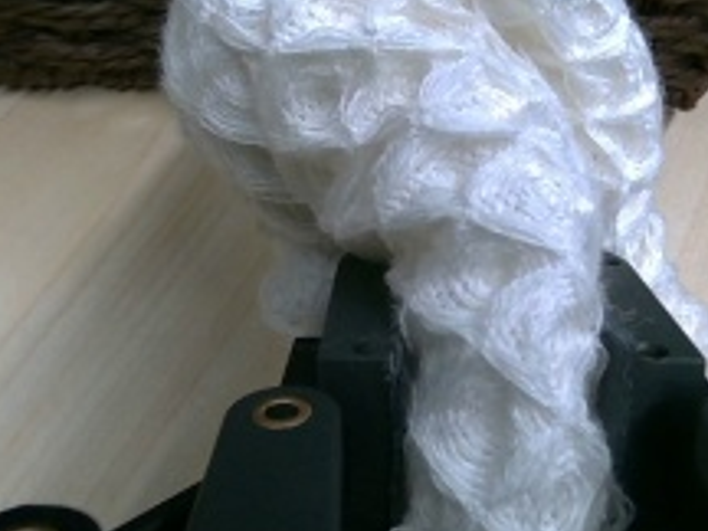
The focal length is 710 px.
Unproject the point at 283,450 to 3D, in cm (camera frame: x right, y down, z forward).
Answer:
(-0.6, 1.7, 6.5)

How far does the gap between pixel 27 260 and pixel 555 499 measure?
129mm

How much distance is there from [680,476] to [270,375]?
9.4cm

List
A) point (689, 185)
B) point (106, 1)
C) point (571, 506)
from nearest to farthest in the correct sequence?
1. point (571, 506)
2. point (106, 1)
3. point (689, 185)

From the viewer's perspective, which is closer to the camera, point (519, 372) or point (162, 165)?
point (519, 372)

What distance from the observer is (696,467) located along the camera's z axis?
0.231ft

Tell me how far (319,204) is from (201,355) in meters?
0.075

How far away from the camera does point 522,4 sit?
8.2cm

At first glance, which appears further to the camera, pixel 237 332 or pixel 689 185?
pixel 689 185

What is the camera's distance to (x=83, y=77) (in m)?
0.172

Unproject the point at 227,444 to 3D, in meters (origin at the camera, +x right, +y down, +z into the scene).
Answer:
(-0.011, 0.016, 0.067)

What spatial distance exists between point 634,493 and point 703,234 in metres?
0.124

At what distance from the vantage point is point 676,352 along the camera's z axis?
0.072 meters

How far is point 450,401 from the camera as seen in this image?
7.3 centimetres

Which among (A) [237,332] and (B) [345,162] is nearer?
(B) [345,162]

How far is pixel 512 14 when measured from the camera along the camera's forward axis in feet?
0.271

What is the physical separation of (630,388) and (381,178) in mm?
35

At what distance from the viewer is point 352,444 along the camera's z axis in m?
0.076

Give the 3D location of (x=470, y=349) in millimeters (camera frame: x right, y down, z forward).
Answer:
(12, 8, 72)

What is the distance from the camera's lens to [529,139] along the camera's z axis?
0.076 metres

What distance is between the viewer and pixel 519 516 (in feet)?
0.222

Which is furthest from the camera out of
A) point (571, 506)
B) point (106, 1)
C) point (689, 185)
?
point (689, 185)

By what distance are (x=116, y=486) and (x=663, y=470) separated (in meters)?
0.105
